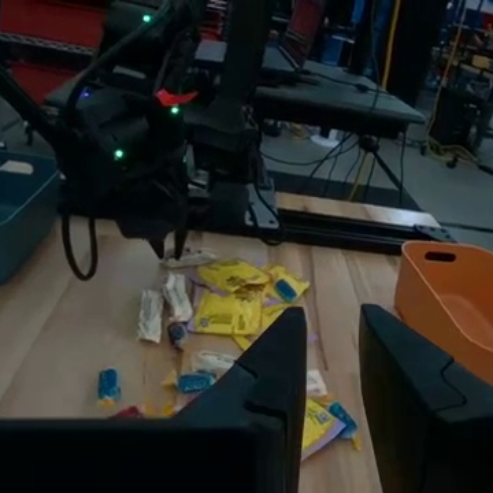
Does the yellow packet at (228,274) lie left or right of the jaws?
Answer:
left
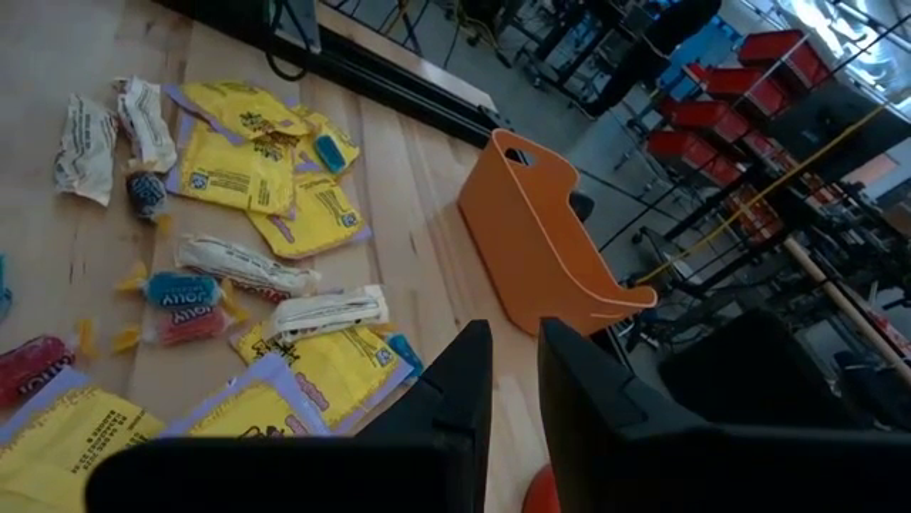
Does the yellow packet at (328,225) lie left or right of the jaws?
Answer:
left
